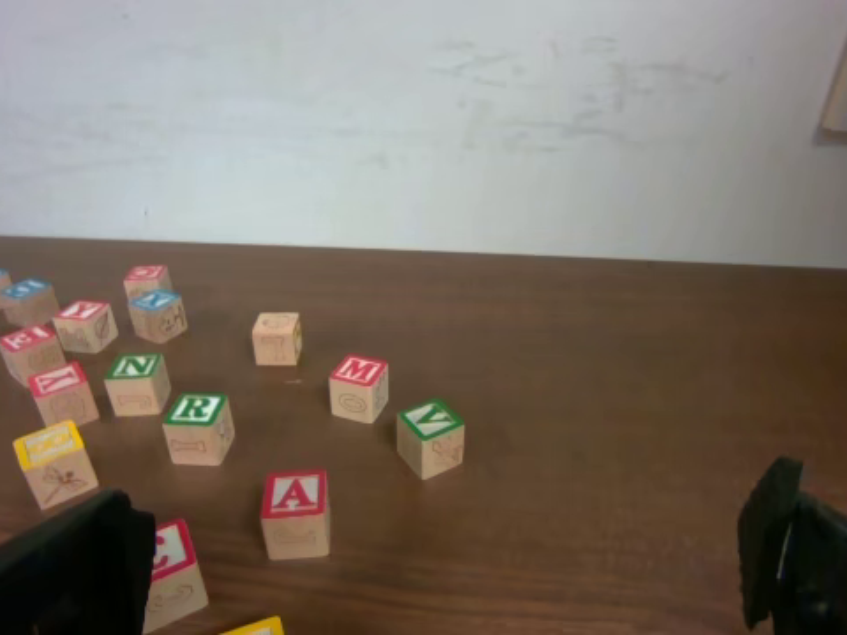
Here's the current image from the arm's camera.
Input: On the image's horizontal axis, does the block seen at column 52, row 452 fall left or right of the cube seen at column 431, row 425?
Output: left
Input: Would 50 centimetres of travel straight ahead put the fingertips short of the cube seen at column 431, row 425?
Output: no
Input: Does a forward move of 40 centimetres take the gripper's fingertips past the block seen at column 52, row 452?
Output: yes
